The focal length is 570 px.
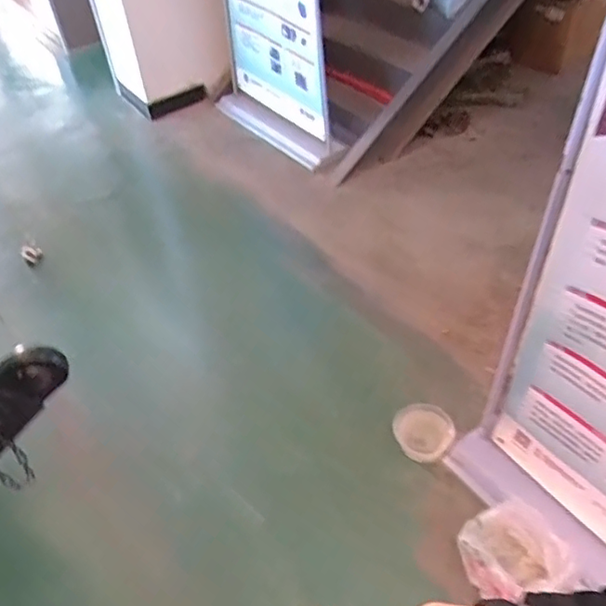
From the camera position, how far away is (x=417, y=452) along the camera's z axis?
1.685 meters

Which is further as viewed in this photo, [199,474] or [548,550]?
[199,474]

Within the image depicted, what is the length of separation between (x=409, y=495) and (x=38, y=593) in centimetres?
108.7

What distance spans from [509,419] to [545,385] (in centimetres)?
23.8

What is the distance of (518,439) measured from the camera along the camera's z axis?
5.154ft

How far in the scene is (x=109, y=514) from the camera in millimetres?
1743

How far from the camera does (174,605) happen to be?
1.651 meters

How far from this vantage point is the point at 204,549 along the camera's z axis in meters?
1.745

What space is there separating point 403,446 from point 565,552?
0.498m

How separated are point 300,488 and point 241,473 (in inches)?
7.74

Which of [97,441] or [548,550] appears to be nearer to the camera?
[548,550]

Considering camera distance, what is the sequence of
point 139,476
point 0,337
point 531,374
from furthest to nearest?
point 0,337
point 139,476
point 531,374

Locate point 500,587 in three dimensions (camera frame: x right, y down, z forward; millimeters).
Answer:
(447, 644, 1299)

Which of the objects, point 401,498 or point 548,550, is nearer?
point 548,550

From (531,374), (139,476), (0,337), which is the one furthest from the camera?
(0,337)

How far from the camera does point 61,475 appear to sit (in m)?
1.739

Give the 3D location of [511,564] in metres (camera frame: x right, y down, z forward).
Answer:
(0.527, 0.661, 1.450)

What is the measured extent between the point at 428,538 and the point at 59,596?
1058 mm

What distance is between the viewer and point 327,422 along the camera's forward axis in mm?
1746

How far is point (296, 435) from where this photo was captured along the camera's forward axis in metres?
1.752

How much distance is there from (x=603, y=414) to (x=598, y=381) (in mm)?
76

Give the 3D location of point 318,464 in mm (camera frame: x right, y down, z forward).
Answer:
(47, 490, 1745)

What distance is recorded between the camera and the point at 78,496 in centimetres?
173.4
